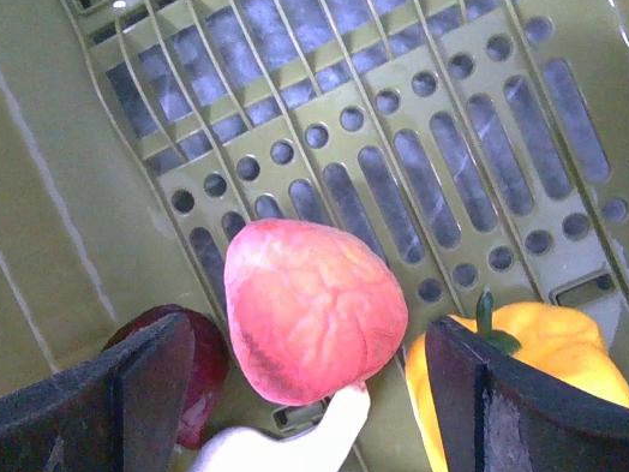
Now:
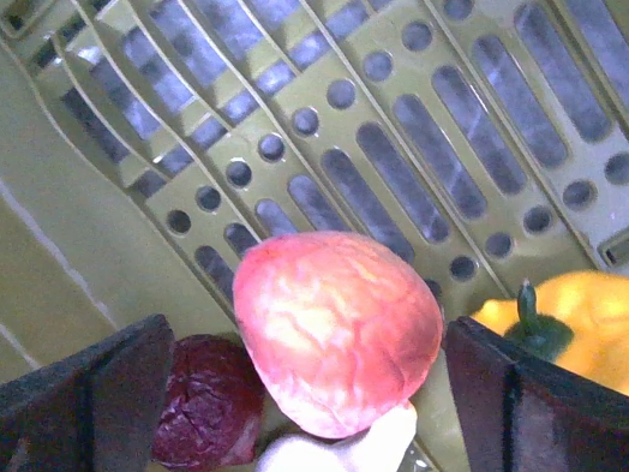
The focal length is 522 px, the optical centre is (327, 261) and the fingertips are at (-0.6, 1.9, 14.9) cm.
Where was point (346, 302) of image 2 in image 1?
[330, 271]
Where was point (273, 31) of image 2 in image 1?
[306, 56]
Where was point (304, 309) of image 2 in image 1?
[291, 270]
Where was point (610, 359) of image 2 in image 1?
[549, 363]
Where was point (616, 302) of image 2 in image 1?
[560, 322]
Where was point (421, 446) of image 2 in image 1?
[362, 455]
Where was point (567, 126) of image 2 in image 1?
[536, 183]
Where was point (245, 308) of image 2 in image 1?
[236, 265]
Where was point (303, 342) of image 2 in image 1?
[285, 298]
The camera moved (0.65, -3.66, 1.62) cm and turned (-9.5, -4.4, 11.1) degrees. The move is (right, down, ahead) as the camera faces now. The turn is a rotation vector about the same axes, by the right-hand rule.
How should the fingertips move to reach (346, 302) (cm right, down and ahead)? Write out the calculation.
Same point in image 1: (330, 271)
Lens distortion: small
Corrected for the turn = (330, 271) rotated by (9.5, 4.4, -11.1) degrees = (364, 180)
Shift in y = 180 - 302 = -122 px
Pixels from centre = 180 - 261 = -81 px
Depth = (focal length × move down - pixels from centre × move ahead) / shift = (522 × (-3.66) - (-81) × 1.62) / (-122) = (-1910.52 - (-131.22)) / (-122) = -1779.3 / (-122) = 14.6 cm
Right of the camera = (x - centre x) × depth / focal length = (346 - 327) × 14.6 / 522 = 0.5 cm
Down from the camera = (y - centre y) × depth / focal length = (302 - 261) × 14.6 / 522 = 1.1 cm
From the fingertips = (right, down, depth) - fingertips = (0.5, 1.1, 14.6) - (-0.6, 1.9, 14.9) = (1.1, -0.8, -0.3) cm
Between the fingers? yes
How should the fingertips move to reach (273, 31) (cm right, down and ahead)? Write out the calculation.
Same point in image 1: (306, 56)
Lens distortion: small
Corrected for the turn = (306, 56) rotated by (9.5, 4.4, -11.1) degrees = (295, -46)
Shift in y = -46 - 31 = -77 px
Pixels from centre = -46 - 261 = -307 px
Depth = (focal length × move down - pixels from centre × move ahead) / shift = (522 × (-3.66) - (-307) × 1.62) / (-77) = (-1910.52 - (-497.34)) / (-77) = -1413.18 / (-77) = 18.4 cm
Right of the camera = (x - centre x) × depth / focal length = (273 - 327) × 18.4 / 522 = -1.9 cm
Down from the camera = (y - centre y) × depth / focal length = (31 - 261) × 18.4 / 522 = -8.1 cm
From the fingertips = (right, down, depth) - fingertips = (-1.9, -8.1, 18.4) - (-0.6, 1.9, 14.9) = (-1.3, -10.0, 3.5) cm
Between the fingers? no
